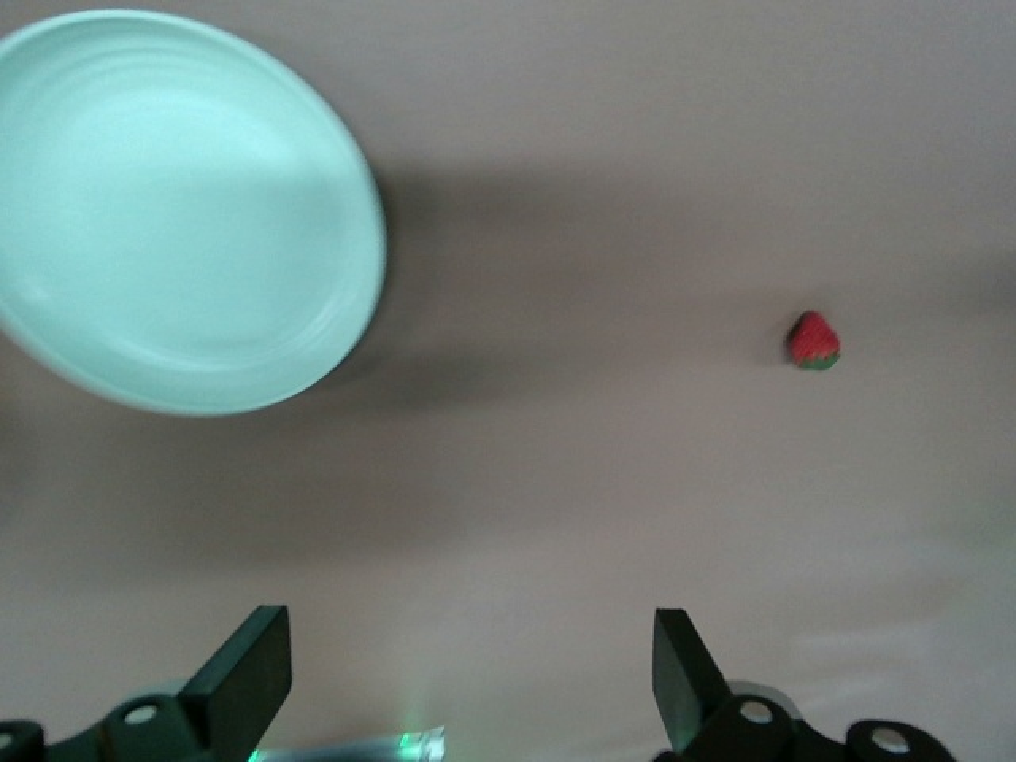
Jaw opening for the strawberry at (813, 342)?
3.6cm
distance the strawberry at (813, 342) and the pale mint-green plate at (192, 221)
38.0cm
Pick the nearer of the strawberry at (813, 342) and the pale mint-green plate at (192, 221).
The pale mint-green plate
